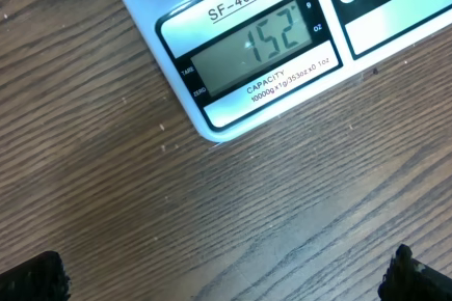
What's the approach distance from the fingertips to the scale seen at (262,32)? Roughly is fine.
3 inches
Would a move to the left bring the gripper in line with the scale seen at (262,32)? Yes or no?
no
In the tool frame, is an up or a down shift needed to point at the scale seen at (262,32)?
up
